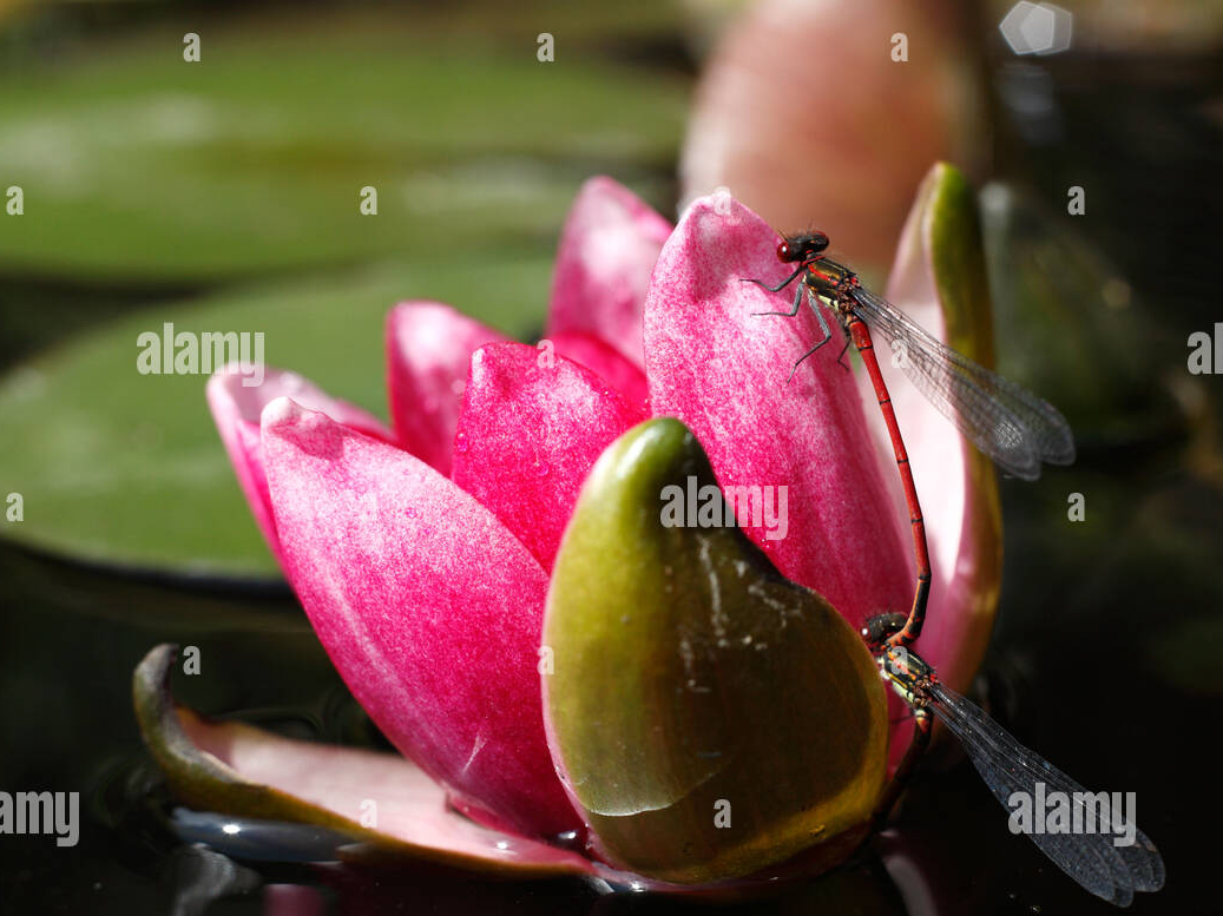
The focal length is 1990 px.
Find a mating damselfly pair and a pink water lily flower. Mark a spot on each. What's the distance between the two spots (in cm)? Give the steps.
Mating damselfly pair: at (893, 637), depth ≈ 16.5 cm
Pink water lily flower: at (508, 493), depth ≈ 16.2 cm
Offset across the image ≈ 3.4 cm
Depth offset = 16.5 − 16.2 = 0.3 cm
Straight-line distance = √(offset across the image² + depth offset²) = √(3.4² + 0.3²) = 3.4 cm
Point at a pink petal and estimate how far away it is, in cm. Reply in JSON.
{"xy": [774, 409], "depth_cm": 16.3}
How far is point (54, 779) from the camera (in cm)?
19.3
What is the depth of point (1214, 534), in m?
0.240
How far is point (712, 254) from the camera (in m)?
0.163
